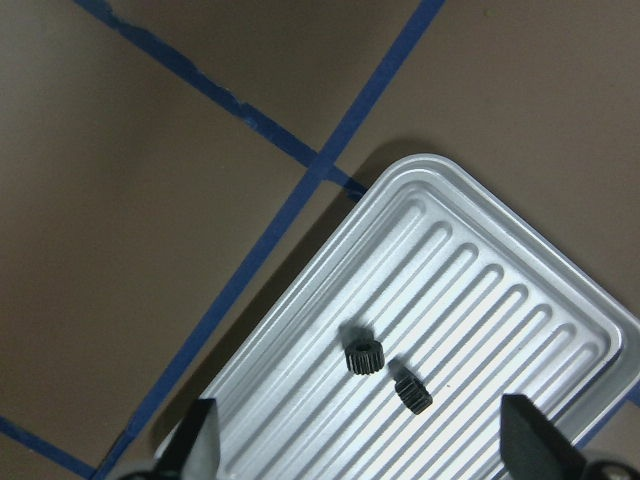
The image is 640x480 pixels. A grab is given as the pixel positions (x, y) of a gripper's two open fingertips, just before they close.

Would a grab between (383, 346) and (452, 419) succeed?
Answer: No

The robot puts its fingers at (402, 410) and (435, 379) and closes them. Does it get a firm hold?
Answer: Yes

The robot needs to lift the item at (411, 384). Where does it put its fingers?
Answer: [[390, 407], [433, 370]]

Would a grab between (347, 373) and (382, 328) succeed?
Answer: Yes

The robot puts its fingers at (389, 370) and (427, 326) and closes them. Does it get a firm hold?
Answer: No

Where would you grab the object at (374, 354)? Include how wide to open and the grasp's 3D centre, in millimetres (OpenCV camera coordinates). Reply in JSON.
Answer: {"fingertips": [[361, 324], [365, 378]], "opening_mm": 34, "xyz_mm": [24, 65, 272]}

